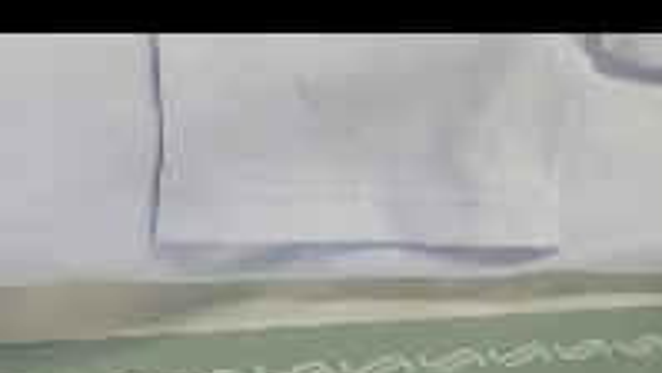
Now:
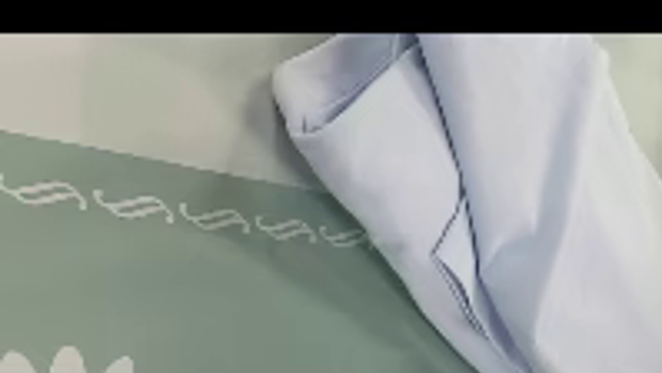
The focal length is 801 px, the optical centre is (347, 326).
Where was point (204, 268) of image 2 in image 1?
out of view
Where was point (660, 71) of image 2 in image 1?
out of view
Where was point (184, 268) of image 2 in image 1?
out of view
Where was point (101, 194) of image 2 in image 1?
out of view
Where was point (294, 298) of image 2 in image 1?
out of view
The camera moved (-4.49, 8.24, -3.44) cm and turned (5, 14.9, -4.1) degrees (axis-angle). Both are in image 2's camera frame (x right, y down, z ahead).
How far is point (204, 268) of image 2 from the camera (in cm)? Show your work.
In image 1: out of view, so can't triangulate
Depth by eye ≈ 31.4 cm
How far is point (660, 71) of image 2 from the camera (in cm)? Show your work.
In image 1: out of view, so can't triangulate
Depth by eye ≈ 52.3 cm
